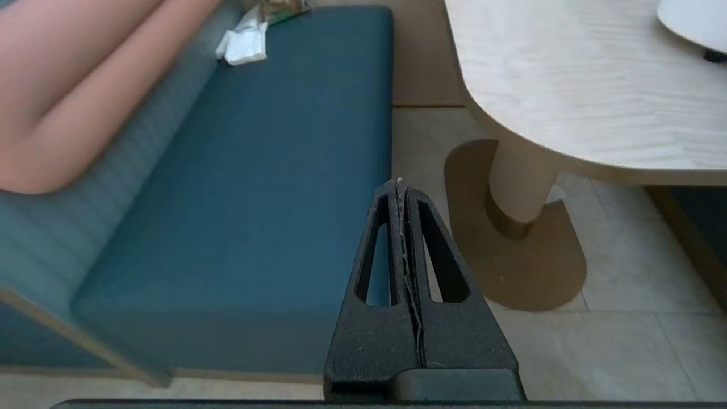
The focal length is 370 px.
**Question:** Tell me the distance between the camera and the spot at (154,387).
**Answer:** 91.5 centimeters

**Question:** From the camera, how far is the spot at (659,22)?
**Answer:** 51.8 centimeters

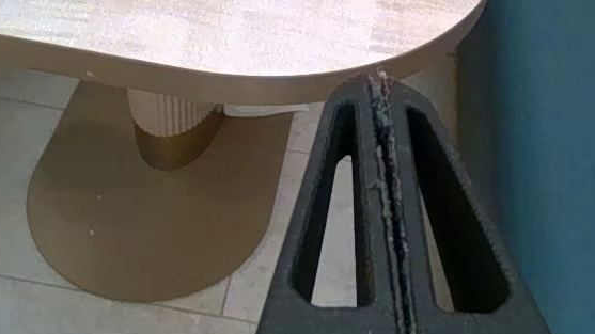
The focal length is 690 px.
**Question:** Tell me the distance between the camera and the spot at (198,0).
**Answer:** 33.4 centimeters

**Question:** From the camera, how far is the spot at (24,146)?
**Answer:** 114.8 centimeters

